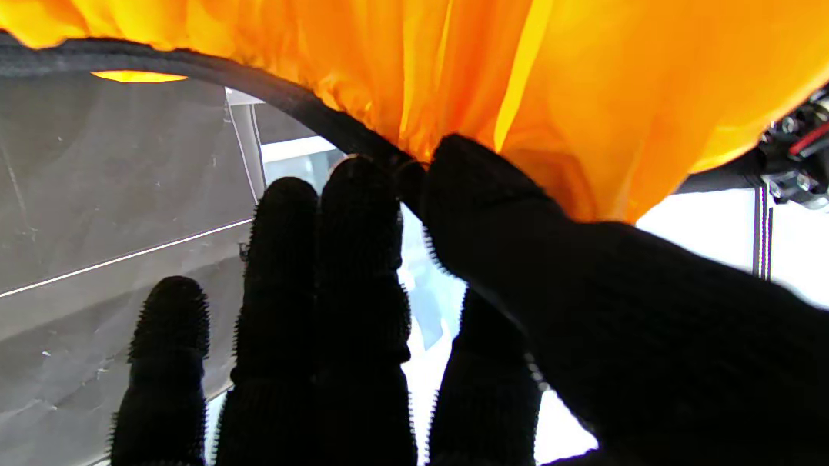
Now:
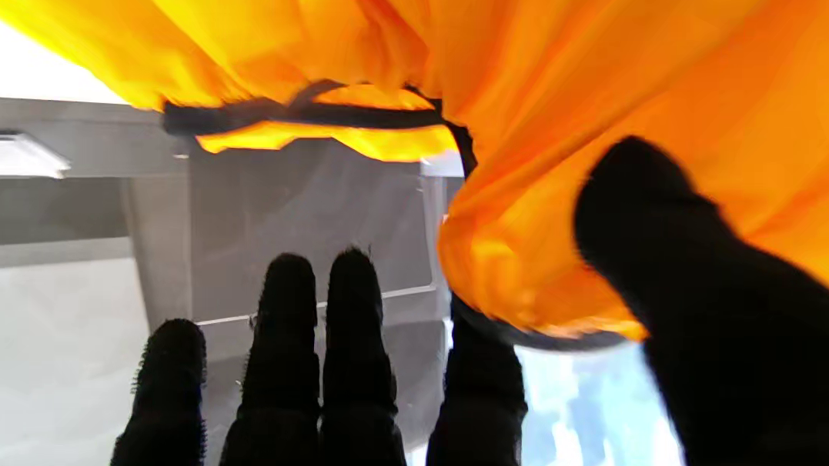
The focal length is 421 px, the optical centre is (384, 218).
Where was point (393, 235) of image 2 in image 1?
[206, 172]
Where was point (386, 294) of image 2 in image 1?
[209, 233]
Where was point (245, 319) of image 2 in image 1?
[35, 288]
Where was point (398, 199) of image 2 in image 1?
[205, 134]
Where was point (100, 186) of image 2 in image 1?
out of view
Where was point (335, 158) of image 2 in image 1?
[116, 95]
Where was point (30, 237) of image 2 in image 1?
out of view
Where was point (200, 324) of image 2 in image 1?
out of view
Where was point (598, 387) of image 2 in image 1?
[439, 282]
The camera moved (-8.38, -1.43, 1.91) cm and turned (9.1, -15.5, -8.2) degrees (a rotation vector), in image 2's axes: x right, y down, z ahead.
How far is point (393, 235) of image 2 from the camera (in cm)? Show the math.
Match in image 1: (206, 172)
Lens distortion: small
Corrected for the turn = (206, 172) rotated by (-9.1, 15.5, 8.2) degrees = (333, 225)
Parallax in x = 333 - 393 = -60 px
Pixels from centre = 333 - 384 = -51 px
Depth = (focal length * move right - pixels from centre * move ahead) / parallax = (421 * (-8.38) - (-51) * 1.91) / (-60) = (-3527.98 - (-97.41)) / (-60) = -3430.57 / (-60) = 57.2 cm
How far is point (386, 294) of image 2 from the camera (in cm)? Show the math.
Match in image 1: (209, 233)
Lens distortion: small
Corrected for the turn = (209, 233) rotated by (-9.1, 15.5, 8.2) degrees = (325, 282)
Parallax in x = 325 - 386 = -61 px
Pixels from centre = 325 - 384 = -59 px
Depth = (focal length * move right - pixels from centre * move ahead) / parallax = (421 * (-8.38) - (-59) * 1.91) / (-61) = (-3527.98 - (-112.69)) / (-61) = -3415.29 / (-61) = 56.0 cm
